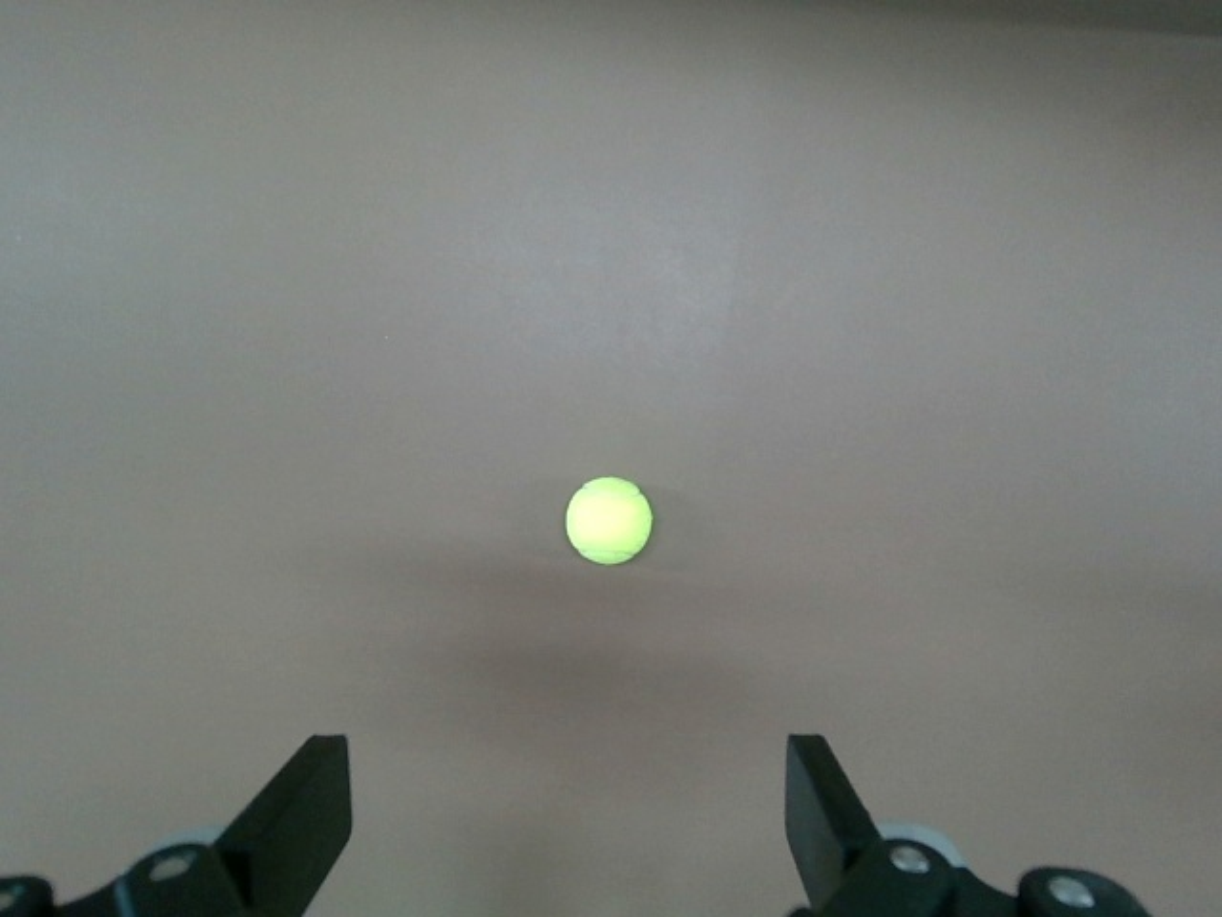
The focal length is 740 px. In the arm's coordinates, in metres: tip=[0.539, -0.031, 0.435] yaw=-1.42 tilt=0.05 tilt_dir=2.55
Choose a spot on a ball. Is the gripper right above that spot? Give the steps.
Ball: at (608, 522)
Going straight down, the gripper lands at: (620, 484)
Gap right in the image ≈ -0.010 m
Gap up in the image ≈ -0.026 m
Image right, in the arm's axes = (cos(yaw), sin(yaw)) = (cos(-1.42), sin(-1.42)) = (0.150, -0.989)
Image up, in the arm's axes = (-sin(yaw), cos(yaw)) = (0.989, 0.150)
Move = gap right * image right + gap up * image up = -0.010 * (0.150, -0.989) + (-0.026) * (0.989, 0.150) = (-0.027, 0.006) m
Target = tip + move = (0.539, -0.031) + (-0.027, 0.006) = (0.512, -0.025) m
Length of the move = sqrt((-0.027)^2 + 0.006^2) = 0.028 m
Lined up (within 0.02 m)? 0.028 >= 0.02, so no
